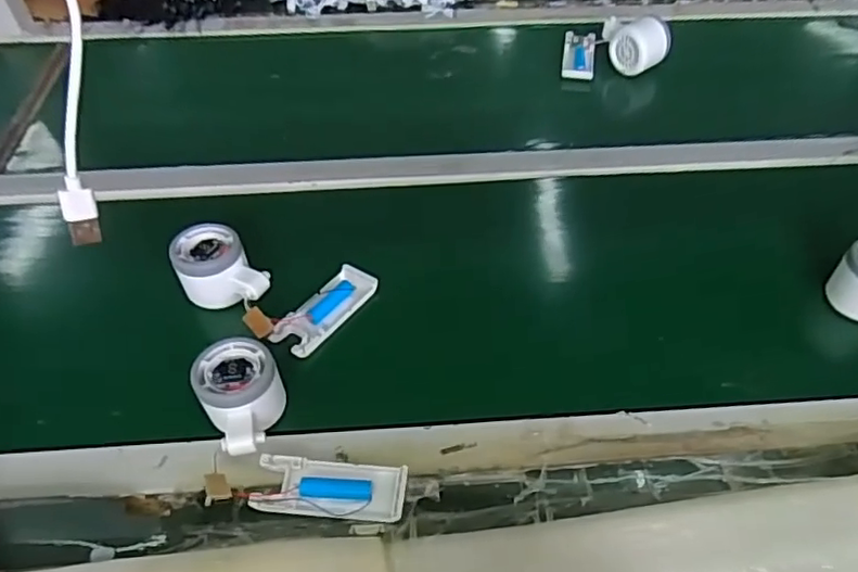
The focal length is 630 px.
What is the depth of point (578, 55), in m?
0.820
